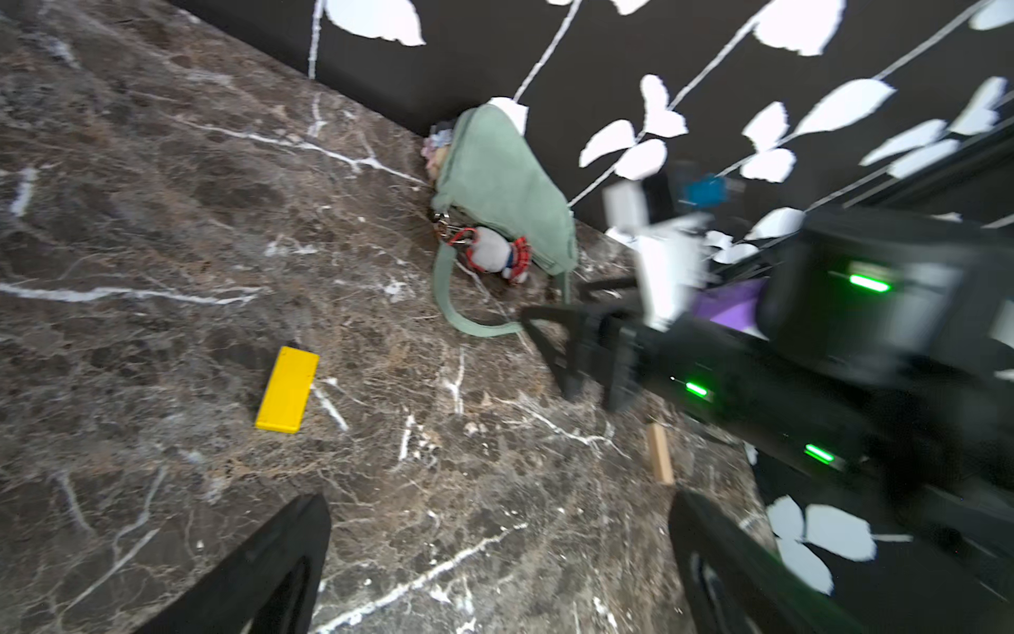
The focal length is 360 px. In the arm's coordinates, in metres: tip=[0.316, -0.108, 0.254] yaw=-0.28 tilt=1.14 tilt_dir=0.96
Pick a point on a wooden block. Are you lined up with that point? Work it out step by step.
Wooden block: pixel (280, 417)
Spot straight below the gripper: (314, 534)
Offset right in the picture ≈ -0.045 m
Offset up in the picture ≈ 0.071 m
Picture right, in the arm's axes = (cos(yaw), sin(yaw)) = (cos(-0.28), sin(-0.28)) = (0.961, -0.276)
Picture up, in the arm's axes = (-sin(yaw), cos(yaw)) = (0.276, 0.961)
Move = offset right · picture right + offset up · picture up = -0.045 · (0.961, -0.276) + 0.071 · (0.276, 0.961) = (-0.024, 0.081) m
Goal = tip + move = (0.316, -0.108) + (-0.024, 0.081) = (0.292, -0.027) m
Distance to move = √((-0.024)² + 0.081²) = 0.084 m
Lined up (within 0.02 m)? 0.084 ≥ 0.02, so no
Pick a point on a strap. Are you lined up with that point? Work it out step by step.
Strap: pixel (445, 260)
Spot straight below the gripper: (314, 534)
Offset right in the picture ≈ 0.080 m
Offset up in the picture ≈ 0.274 m
Picture right, in the arm's axes = (cos(yaw), sin(yaw)) = (cos(-0.28), sin(-0.28)) = (0.961, -0.276)
Picture up, in the arm's axes = (-sin(yaw), cos(yaw)) = (0.276, 0.961)
Move = offset right · picture right + offset up · picture up = 0.080 · (0.961, -0.276) + 0.274 · (0.276, 0.961) = (0.153, 0.241) m
Goal = tip + move = (0.316, -0.108) + (0.153, 0.241) = (0.469, 0.133) m
Distance to move = √(0.153² + 0.241²) = 0.285 m
Lined up (within 0.02 m)? 0.285 ≥ 0.02, so no
